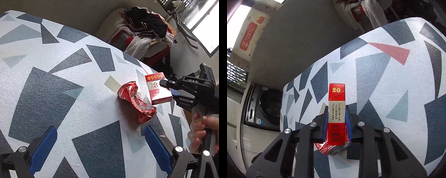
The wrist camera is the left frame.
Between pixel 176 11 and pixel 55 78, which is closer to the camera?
pixel 55 78

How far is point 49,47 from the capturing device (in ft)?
0.82

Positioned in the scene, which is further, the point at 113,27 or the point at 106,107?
the point at 113,27

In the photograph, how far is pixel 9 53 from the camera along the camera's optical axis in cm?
17.0

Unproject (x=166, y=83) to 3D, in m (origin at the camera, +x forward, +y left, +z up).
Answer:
(0.262, -0.146, 0.015)

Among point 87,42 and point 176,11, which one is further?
point 176,11

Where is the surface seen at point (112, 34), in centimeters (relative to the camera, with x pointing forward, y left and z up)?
(97.9, -3.8, 51.6)

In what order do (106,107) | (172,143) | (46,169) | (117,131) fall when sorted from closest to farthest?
1. (46,169)
2. (117,131)
3. (106,107)
4. (172,143)

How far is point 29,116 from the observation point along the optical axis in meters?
0.14

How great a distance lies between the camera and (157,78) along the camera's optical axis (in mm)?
293

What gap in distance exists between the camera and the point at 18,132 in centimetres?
11.6

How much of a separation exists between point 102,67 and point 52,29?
0.22 metres

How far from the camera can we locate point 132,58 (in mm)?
497

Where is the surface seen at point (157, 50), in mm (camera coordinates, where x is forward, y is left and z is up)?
(1003, -476, 376)

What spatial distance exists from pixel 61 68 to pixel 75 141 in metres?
0.16

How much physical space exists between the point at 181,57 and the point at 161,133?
145.5 centimetres

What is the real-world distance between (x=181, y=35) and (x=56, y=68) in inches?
68.45

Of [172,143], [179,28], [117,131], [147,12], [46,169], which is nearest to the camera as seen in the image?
[46,169]

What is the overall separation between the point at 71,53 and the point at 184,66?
60.58 inches

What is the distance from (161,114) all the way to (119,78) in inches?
7.58

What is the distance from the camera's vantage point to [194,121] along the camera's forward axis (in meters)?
0.21

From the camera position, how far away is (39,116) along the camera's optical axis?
152mm

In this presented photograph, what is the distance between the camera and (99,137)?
0.19m
